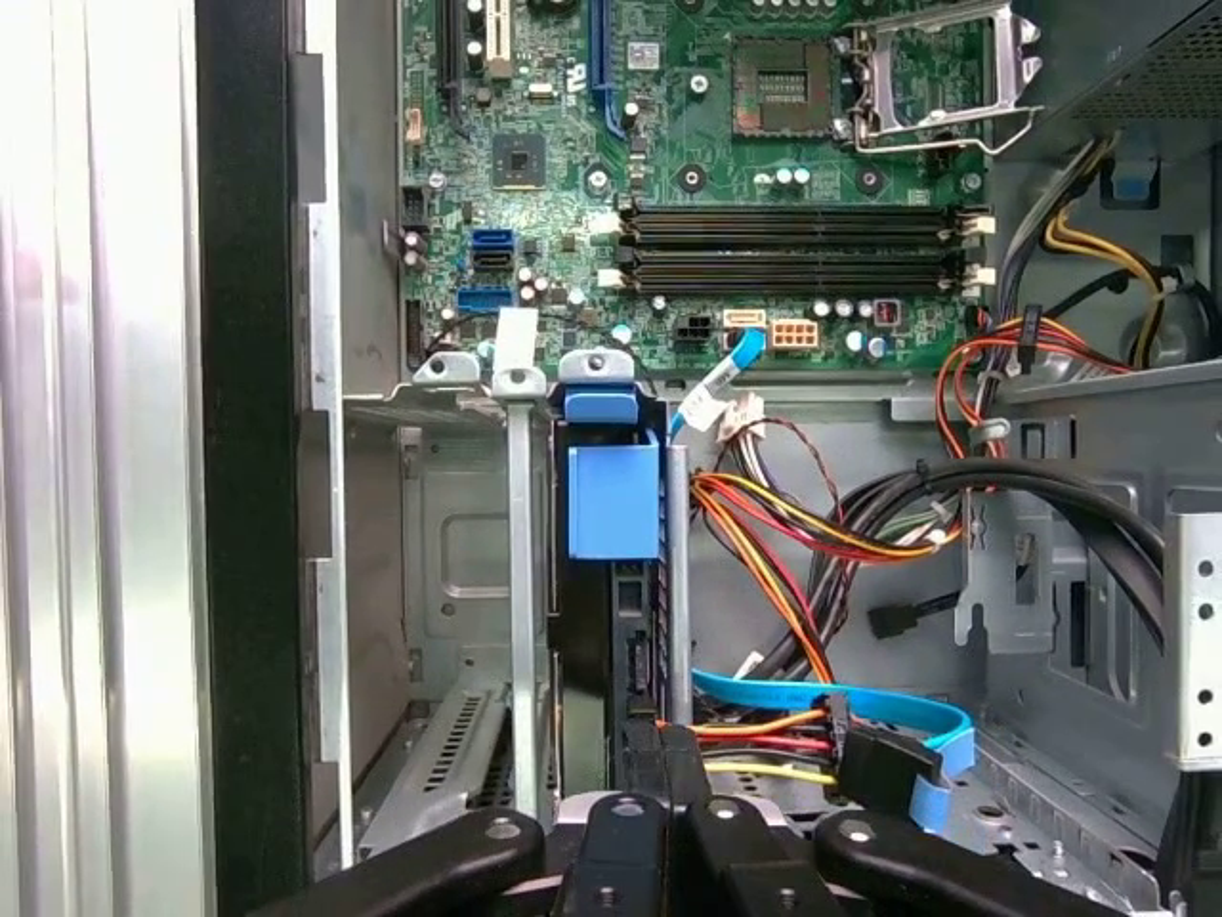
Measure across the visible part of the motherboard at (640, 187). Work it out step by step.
Actual size ≈ 24.3 cm
Opposite edges: (403, 187), (982, 187)
Size in pixels = 982 − 403 = 579 px
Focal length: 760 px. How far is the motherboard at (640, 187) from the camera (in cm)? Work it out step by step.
Distance from the camera = focal length × actual size ÷ size in pixels = 760 × 24.3 ÷ 579 = 31.9 cm
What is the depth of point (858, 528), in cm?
28.4
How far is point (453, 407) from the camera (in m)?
0.221
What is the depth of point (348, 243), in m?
0.252
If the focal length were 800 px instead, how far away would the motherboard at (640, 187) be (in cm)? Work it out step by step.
Distance from the camera = focal length × actual size ÷ size in pixels = 800 × 24.3 ÷ 579 = 33.6 cm
